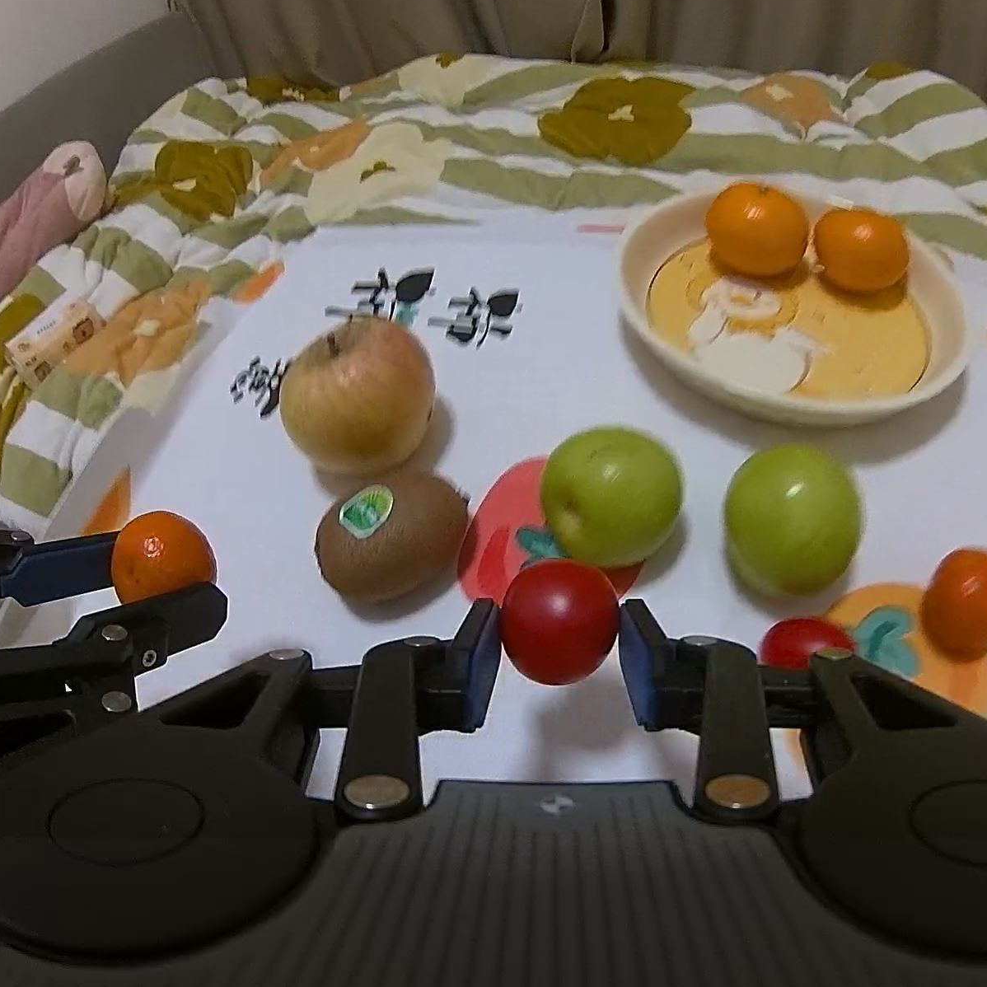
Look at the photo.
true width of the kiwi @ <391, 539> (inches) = 1.7
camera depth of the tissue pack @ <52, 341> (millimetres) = 649
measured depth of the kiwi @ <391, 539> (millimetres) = 221
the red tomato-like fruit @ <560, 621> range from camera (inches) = 5.2
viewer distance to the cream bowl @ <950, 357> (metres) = 0.254
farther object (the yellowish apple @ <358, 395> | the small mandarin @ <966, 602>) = yellowish apple
